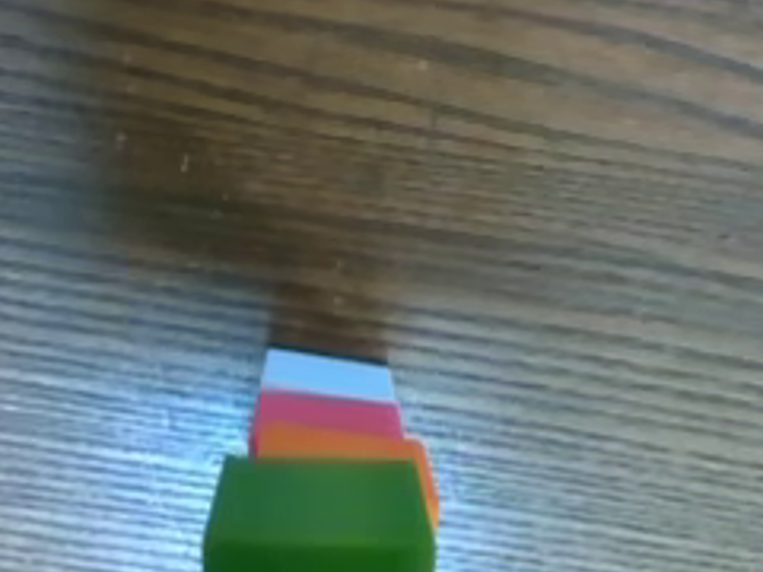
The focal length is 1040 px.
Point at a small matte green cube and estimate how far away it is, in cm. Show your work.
Pixel: (319, 532)
Endpoints: (208, 527), (430, 527)
Apparent size = 430 - 208 = 222 px
Actual size ≈ 2.6 cm
Distance = focal length · actual size / apparent size = 1040 · 2.6 / 222 = 12.2 cm
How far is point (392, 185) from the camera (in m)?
0.204
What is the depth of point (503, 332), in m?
0.213
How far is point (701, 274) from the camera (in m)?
0.210
